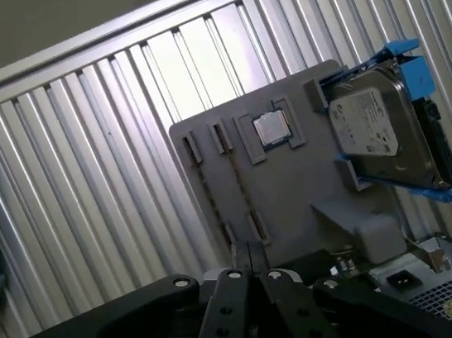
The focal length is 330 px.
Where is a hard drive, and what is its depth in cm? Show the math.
Position in the image: (377, 129)
Endpoints: (366, 67), (410, 186)
Size in pixels = sqrt((410 - 366)^2 + (186 - 67)^2) = 127 px
Actual size ≈ 10.2 cm
Depth = focal length * actual size / size in pixels = 330 * 10.2 / 127 = 26.5 cm
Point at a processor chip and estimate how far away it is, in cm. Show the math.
Position in the image: (271, 127)
Endpoints: (265, 113), (278, 142)
Size in pixels = sqrt((278 - 265)^2 + (142 - 113)^2) = 32 px
Actual size ≈ 3.5 cm
Depth = focal length * actual size / size in pixels = 330 * 3.5 / 32 = 36.1 cm
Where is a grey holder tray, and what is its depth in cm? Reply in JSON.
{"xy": [290, 195], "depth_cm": 36.9}
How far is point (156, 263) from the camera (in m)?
0.375
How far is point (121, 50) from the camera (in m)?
0.366
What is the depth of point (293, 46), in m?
0.371
